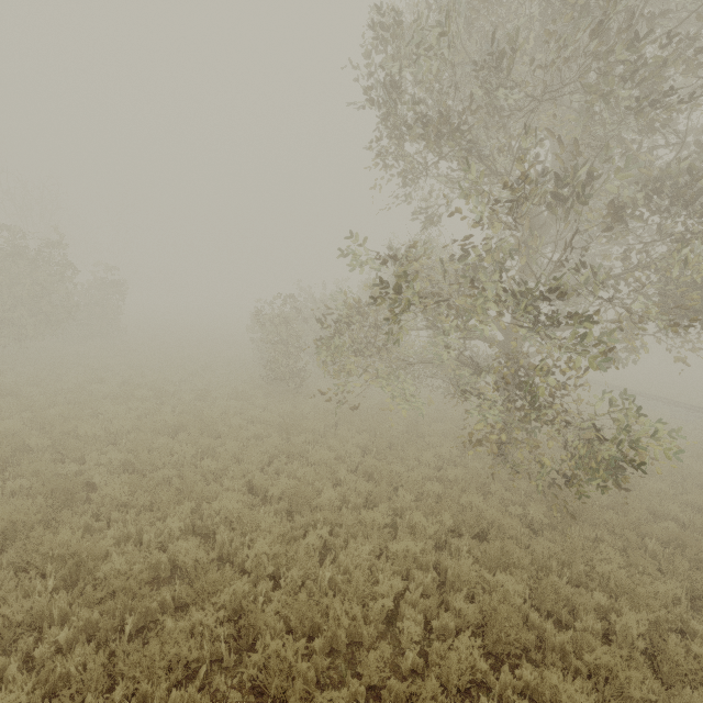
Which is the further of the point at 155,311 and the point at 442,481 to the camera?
the point at 155,311

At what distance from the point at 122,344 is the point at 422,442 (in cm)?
1966

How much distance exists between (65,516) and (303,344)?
10.8 m

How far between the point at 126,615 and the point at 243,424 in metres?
7.14

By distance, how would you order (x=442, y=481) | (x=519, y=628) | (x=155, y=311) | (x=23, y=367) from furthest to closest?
(x=155, y=311), (x=23, y=367), (x=442, y=481), (x=519, y=628)

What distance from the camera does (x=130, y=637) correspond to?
470 centimetres

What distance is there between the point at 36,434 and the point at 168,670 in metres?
7.91

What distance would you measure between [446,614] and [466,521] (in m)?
2.57

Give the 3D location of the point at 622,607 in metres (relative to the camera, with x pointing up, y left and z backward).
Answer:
(-4.32, -4.56, -5.92)

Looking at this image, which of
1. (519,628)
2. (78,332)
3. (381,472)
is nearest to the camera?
(519,628)

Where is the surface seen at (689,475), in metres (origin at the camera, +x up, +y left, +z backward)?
(-4.38, -11.97, -12.46)

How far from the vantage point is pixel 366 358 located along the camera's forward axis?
10.9m

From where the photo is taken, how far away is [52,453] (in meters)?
8.70

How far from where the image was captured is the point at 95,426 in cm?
1002

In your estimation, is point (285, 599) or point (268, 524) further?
point (268, 524)

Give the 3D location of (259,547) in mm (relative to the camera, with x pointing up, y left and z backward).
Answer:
(-3242, 1517, -5812)

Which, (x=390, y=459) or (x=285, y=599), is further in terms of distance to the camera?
(x=390, y=459)

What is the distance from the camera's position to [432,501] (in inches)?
324

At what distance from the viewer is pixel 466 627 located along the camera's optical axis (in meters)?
5.41

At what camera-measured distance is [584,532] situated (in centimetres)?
787

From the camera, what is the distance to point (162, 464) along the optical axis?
28.0 feet

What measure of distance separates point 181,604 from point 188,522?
157 cm

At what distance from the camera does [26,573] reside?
16.2 feet
